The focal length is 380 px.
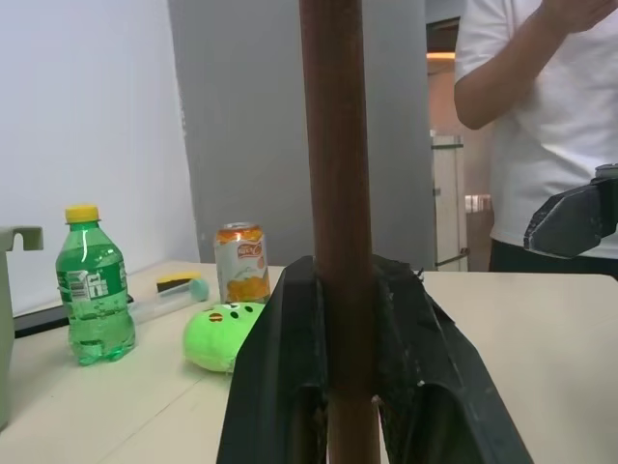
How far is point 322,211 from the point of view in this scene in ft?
0.241

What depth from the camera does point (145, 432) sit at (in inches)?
11.02

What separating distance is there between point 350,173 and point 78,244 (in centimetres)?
38.2

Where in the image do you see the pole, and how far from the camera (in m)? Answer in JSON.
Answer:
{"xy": [334, 145], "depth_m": 0.070}

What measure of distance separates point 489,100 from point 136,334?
0.676 meters

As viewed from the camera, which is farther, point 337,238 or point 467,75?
point 467,75

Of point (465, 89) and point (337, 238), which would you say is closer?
point (337, 238)

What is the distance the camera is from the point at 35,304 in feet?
1.943

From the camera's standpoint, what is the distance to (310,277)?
0.078m

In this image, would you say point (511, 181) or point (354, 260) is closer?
point (354, 260)

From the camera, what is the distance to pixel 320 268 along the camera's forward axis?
0.078 meters

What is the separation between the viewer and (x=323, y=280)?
7.8 cm

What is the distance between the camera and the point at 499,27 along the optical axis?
0.660 m

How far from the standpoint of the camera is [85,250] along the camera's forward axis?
0.372 m

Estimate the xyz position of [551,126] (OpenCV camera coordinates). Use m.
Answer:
(0.430, -0.190, 0.668)

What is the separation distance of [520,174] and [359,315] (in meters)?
0.763

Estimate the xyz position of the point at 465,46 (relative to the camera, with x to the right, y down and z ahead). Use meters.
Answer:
(0.292, -0.346, 0.700)

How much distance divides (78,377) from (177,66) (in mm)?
742
